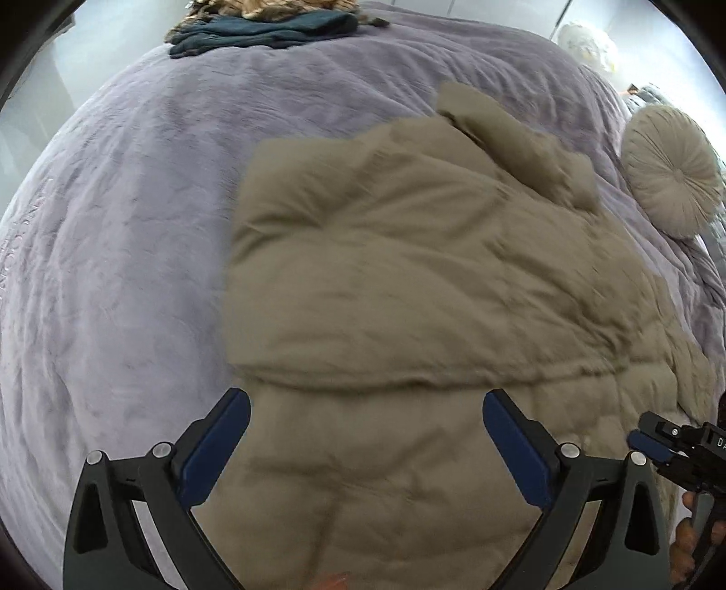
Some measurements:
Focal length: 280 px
Input: Kindly provide the distance between the point at (359, 68) and the point at (527, 515). [mm]
Output: 469 millimeters
Input: Point to a large beige puffer jacket, then give the depth in mm.
Output: (408, 282), 160 millimeters
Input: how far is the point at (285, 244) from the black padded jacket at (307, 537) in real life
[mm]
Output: I can't spot any black padded jacket.
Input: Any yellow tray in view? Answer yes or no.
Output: no
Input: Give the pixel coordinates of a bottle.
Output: The camera can't see the bottle from here.
